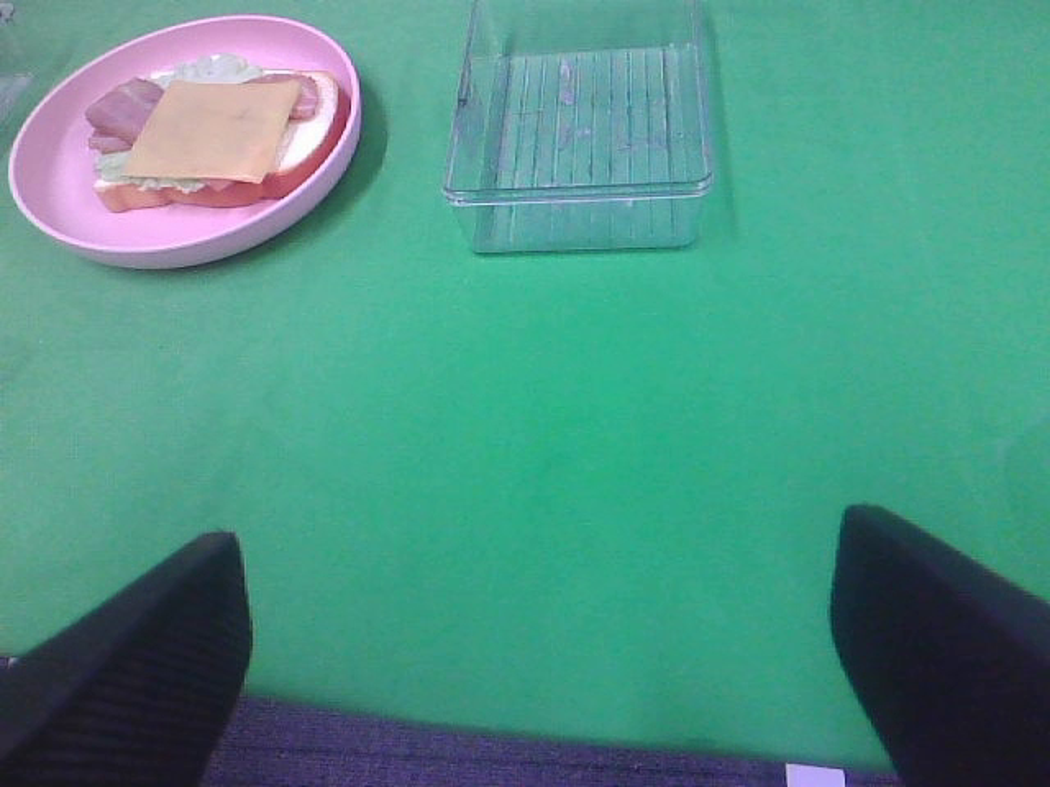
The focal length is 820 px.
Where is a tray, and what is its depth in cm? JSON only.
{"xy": [578, 199], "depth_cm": 40.2}
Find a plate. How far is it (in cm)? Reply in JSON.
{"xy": [41, 181], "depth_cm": 48.6}
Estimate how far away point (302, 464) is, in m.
0.382
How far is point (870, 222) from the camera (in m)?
0.424
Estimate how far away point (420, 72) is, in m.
0.534
